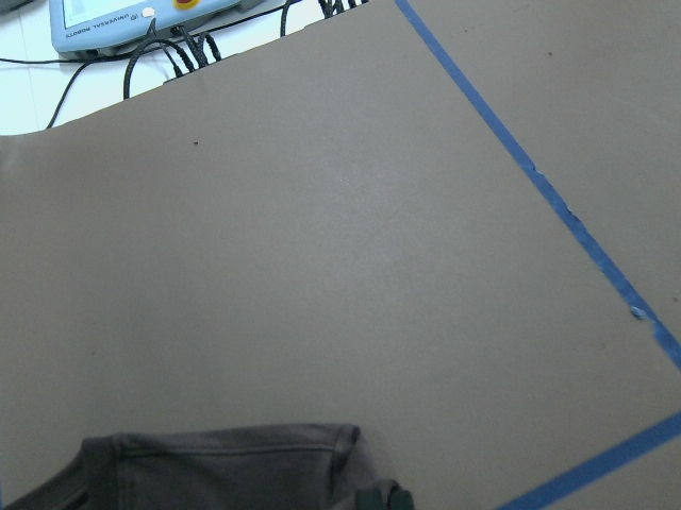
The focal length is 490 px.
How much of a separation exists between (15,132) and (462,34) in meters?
0.52

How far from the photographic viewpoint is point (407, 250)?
1.095ft

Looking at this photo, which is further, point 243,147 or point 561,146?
point 243,147

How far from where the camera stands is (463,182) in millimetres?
353

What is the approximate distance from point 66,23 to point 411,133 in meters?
0.50

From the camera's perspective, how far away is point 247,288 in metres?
0.33

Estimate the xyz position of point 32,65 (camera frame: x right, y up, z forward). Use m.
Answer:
(-0.399, 0.243, 0.631)

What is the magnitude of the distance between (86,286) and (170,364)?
92 mm

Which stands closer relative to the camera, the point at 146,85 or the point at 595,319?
the point at 595,319

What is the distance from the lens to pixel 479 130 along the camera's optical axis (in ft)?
1.22

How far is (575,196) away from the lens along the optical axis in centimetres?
33.8

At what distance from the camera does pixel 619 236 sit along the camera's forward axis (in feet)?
1.05

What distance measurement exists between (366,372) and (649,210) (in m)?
0.22

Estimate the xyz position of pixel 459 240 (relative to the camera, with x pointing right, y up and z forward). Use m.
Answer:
(0.079, 0.009, 0.333)

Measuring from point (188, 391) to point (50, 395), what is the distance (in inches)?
3.64

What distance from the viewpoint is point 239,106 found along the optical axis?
411 mm

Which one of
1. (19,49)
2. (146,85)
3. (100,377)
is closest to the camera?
(100,377)

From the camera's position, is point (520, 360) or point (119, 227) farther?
point (119, 227)

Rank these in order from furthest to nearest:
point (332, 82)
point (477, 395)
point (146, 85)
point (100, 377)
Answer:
1. point (146, 85)
2. point (332, 82)
3. point (100, 377)
4. point (477, 395)

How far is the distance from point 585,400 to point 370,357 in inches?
4.89

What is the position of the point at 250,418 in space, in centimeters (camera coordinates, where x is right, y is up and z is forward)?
(-5.5, -9.9, 29.5)

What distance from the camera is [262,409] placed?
0.973ft

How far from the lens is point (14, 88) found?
0.62 metres
